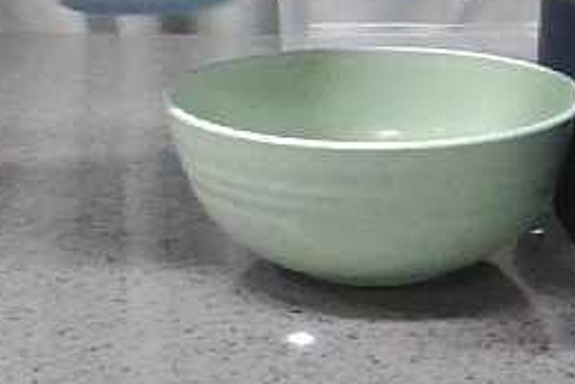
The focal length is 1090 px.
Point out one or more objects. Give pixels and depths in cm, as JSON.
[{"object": "green bowl", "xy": [358, 165], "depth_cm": 29.1}, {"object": "blue saucepan", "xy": [569, 41], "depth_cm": 51.7}]
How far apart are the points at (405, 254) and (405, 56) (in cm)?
12.5
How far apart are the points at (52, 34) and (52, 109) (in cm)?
5.2
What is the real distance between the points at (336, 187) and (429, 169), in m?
0.026
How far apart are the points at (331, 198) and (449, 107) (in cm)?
12.4
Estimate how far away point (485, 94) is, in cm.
39.8
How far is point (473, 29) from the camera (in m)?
0.780
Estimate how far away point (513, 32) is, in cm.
76.3
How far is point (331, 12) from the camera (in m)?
0.752
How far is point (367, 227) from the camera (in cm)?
30.3
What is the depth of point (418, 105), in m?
0.411
